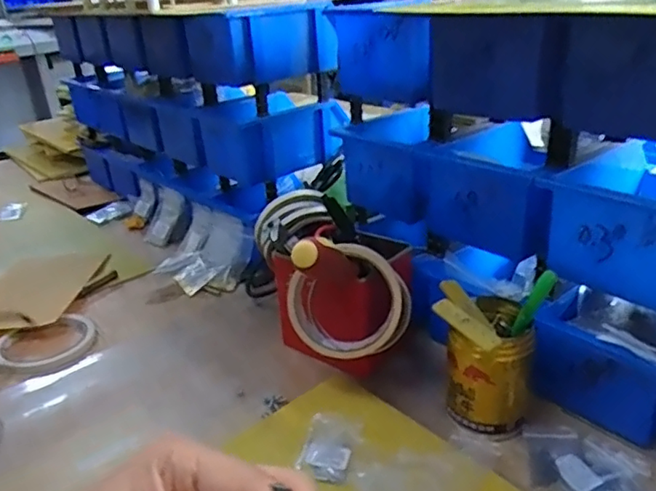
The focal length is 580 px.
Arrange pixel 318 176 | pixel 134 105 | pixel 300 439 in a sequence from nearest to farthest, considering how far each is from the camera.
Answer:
1. pixel 300 439
2. pixel 318 176
3. pixel 134 105

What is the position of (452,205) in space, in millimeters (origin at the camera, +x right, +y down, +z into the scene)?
(107, -35, 494)

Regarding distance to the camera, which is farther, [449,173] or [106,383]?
[106,383]

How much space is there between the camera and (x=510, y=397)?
421mm

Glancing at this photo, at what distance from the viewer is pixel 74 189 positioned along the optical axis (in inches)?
41.08

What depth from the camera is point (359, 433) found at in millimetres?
443

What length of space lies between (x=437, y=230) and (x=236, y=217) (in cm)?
27.1

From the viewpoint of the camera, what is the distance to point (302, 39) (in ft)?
2.129

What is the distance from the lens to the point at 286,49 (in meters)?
0.639

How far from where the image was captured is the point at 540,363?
0.460m

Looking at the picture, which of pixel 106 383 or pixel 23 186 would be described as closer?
pixel 106 383

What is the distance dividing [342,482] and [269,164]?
15.11 inches

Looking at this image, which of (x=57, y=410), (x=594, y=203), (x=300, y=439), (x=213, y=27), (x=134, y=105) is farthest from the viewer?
(x=134, y=105)

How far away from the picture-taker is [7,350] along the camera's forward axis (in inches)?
23.23

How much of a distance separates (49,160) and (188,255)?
2.221 feet

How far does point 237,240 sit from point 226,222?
0.125 feet

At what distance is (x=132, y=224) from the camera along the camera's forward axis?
0.874 m

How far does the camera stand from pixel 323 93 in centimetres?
68.9

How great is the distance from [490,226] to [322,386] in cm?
19.6

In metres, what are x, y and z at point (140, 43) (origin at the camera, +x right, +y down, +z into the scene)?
(-0.250, -0.271, 0.773)

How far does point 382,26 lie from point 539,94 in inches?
6.04

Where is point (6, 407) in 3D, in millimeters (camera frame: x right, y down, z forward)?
(-282, 142, 507)

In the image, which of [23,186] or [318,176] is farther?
[23,186]
